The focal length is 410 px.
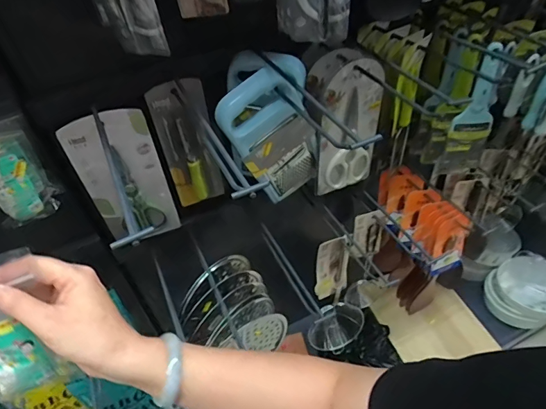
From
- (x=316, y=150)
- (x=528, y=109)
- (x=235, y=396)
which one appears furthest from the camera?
(x=528, y=109)

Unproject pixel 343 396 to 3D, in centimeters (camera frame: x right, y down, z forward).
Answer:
(6.4, 17.6, 37.1)

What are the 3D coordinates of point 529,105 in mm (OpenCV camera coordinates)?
(496, -193, 789)

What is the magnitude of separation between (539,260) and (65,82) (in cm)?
170.4

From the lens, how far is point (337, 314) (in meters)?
1.152

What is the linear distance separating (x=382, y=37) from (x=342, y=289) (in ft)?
1.900

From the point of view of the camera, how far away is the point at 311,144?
726 mm

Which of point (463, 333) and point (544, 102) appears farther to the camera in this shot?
point (463, 333)

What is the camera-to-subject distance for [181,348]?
13.89 inches

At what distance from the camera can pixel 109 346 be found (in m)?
0.321

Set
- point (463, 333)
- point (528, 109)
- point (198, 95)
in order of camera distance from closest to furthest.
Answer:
point (198, 95) → point (528, 109) → point (463, 333)

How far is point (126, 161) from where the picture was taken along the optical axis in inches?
24.88

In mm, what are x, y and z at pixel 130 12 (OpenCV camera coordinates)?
(-151, -204, 429)

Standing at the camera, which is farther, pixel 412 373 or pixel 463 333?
pixel 463 333

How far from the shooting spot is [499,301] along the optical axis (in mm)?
1585

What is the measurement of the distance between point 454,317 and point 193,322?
112.9 cm

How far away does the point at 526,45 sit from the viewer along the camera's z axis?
2.393 ft

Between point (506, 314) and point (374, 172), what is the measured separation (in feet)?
3.264

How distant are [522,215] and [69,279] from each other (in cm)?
144.9

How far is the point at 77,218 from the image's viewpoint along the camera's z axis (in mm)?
712

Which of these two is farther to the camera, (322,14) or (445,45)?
(445,45)

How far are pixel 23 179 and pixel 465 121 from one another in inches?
29.53

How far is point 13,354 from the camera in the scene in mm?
344
